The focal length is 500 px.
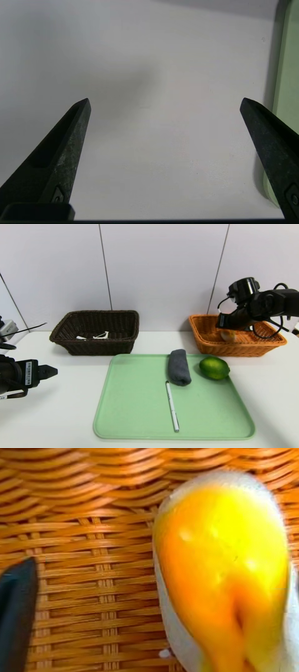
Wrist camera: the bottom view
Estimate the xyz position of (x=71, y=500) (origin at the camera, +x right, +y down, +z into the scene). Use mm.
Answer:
(-28, -21, 180)

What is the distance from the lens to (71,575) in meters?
0.18

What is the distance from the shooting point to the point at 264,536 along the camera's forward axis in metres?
0.14

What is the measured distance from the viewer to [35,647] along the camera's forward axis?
17.8 cm

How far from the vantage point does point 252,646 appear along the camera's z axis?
138mm

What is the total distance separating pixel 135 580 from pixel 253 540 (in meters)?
0.06

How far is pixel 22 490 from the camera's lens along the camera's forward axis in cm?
16.9

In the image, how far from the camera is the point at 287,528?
18.7 cm

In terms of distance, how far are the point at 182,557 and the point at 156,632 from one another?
0.163ft

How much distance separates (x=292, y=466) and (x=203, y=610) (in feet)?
0.24

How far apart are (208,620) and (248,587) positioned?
14mm

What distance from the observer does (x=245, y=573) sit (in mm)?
134

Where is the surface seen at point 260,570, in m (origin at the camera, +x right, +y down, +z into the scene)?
(0.029, 0.003, 0.135)

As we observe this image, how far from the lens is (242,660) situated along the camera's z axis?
0.458ft

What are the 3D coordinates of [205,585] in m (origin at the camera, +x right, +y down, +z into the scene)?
(0.015, 0.007, 0.136)

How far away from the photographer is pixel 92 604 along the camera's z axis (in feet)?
0.60

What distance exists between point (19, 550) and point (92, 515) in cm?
3.0
